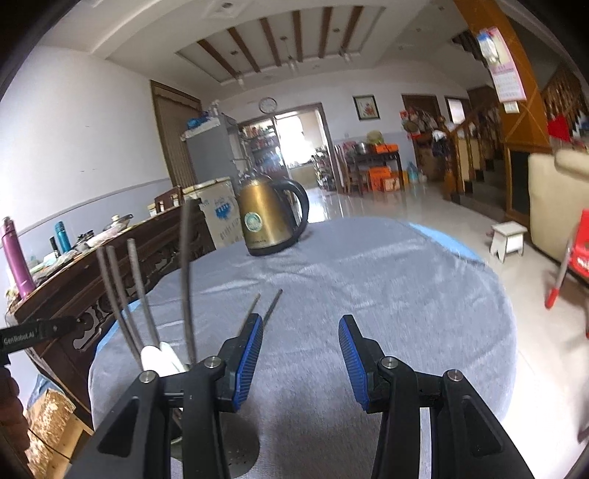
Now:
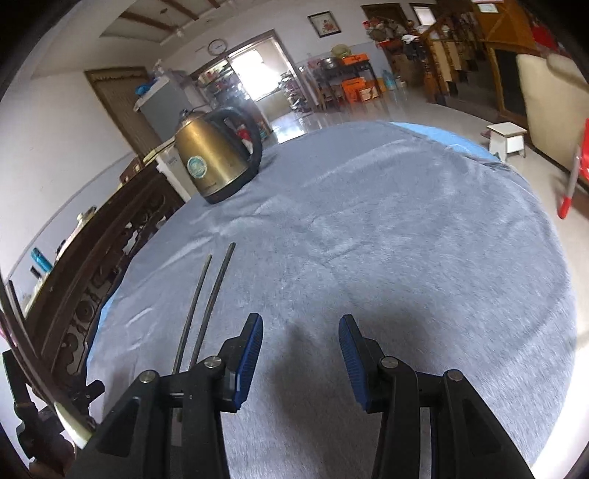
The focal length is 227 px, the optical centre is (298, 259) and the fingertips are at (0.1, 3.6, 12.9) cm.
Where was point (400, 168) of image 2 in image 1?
[409, 260]
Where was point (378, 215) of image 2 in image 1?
[390, 288]
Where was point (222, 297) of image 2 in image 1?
[272, 323]
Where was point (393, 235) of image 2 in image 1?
[399, 301]
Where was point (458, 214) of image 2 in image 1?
[442, 292]
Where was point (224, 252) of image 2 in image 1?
[273, 294]
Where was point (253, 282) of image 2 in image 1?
[299, 317]
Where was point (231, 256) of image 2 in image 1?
[279, 298]
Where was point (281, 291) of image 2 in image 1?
[322, 324]
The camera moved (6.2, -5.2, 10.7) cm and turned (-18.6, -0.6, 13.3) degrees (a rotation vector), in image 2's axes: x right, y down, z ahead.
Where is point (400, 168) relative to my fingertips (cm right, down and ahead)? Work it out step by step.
Match in image 1: (409, 260)
Lens distortion: too large to triangulate
Estimated depth ≈ 26.3 cm
Right of the camera ≈ 13.6 cm
Down from the camera ≈ -12.2 cm
From the fingertips = (right, down, depth) − fingertips = (13.6, -12.2, 26.3) − (0.1, 3.6, 12.9) = (13.5, -15.8, 13.4) cm
Would the fingertips close on that exact spot? no
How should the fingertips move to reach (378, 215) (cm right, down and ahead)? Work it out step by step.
Match in image 1: (390, 288)
Lens distortion: too large to triangulate
Estimated depth ≈ 22.4 cm
Right of the camera ≈ 8.4 cm
Down from the camera ≈ -4.6 cm
From the fingertips = (right, down, depth) − fingertips = (8.4, -4.6, 22.4) − (0.1, 3.6, 12.9) = (8.3, -8.2, 9.5) cm
Would the fingertips close on that exact spot? no
